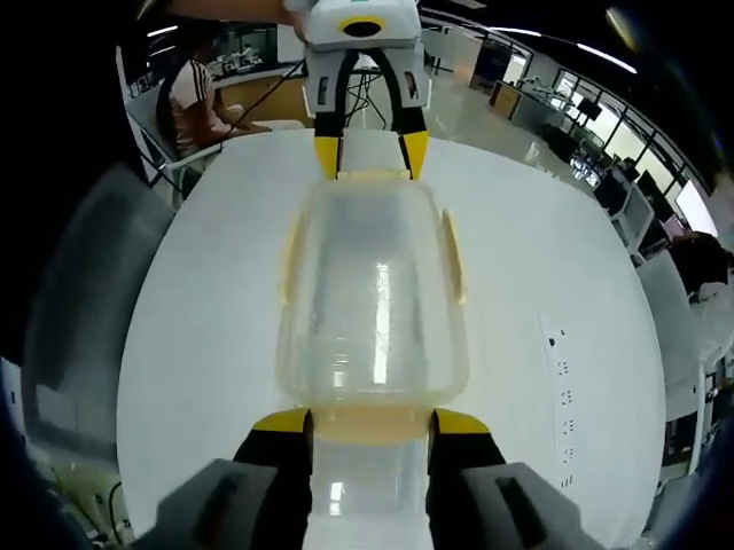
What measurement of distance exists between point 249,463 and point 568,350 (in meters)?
0.387

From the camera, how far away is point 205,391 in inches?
7.65

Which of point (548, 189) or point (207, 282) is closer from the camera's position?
point (207, 282)

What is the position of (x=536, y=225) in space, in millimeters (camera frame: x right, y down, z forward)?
(325, -132, 374)

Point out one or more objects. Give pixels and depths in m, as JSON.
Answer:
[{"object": "power strip", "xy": [564, 384], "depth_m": 0.232}]

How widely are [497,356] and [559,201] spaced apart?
513mm

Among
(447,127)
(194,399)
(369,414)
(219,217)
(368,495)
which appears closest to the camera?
(369,414)

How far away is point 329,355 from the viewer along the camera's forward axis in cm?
17.7

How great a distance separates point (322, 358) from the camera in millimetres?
176

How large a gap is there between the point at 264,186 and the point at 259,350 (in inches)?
10.64

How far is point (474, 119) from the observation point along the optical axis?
2.711 meters

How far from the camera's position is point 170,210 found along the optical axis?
0.301 meters

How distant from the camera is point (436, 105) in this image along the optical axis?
2.757 metres

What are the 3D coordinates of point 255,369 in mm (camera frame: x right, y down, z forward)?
(-114, 77, 215)

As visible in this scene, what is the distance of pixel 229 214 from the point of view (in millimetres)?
308

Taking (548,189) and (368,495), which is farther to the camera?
(548,189)

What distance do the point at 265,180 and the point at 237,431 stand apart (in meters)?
0.371

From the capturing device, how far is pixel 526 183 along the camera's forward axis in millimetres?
454
